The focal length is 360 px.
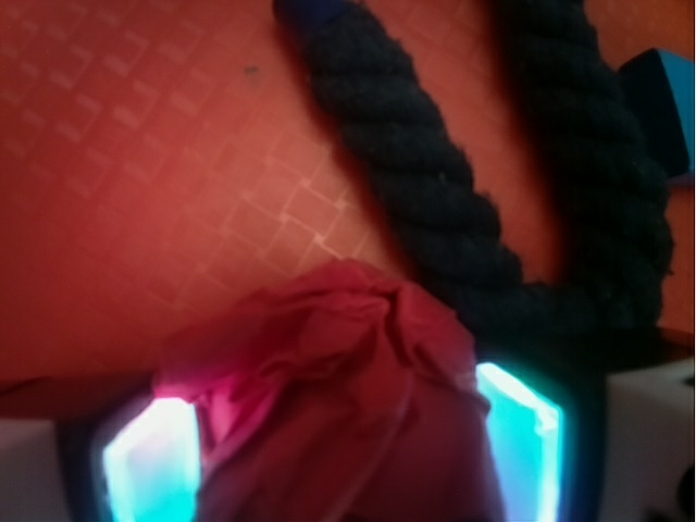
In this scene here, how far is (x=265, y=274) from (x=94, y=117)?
0.222ft

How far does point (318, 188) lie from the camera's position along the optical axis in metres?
0.107

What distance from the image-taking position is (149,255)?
0.100 meters

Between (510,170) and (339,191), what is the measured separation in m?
0.058

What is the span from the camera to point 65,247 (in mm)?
97

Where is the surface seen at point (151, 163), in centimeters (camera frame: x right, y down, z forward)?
(-5.1, -2.9, 10.1)

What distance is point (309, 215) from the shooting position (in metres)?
0.107

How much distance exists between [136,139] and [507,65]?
122mm

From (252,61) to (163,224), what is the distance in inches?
2.19

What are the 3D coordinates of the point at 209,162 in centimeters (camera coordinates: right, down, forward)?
(-3.5, -3.0, 10.3)

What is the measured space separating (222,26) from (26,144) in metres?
0.067

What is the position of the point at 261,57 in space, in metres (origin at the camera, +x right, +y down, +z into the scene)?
(-0.021, -0.063, 0.106)

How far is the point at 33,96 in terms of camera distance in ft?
0.315

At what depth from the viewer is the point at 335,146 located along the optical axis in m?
0.108

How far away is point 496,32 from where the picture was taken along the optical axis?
0.383 feet

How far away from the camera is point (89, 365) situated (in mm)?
96

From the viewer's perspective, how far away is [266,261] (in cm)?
10.4

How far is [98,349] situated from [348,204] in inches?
3.25
